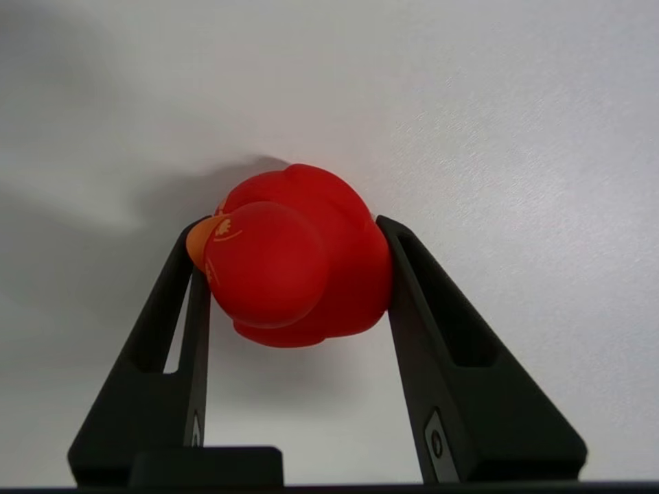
Query: Can I get the width of the duck @ column 287, row 249?
A: 67 millimetres
B: 47 millimetres
C: 97 millimetres
Result: B
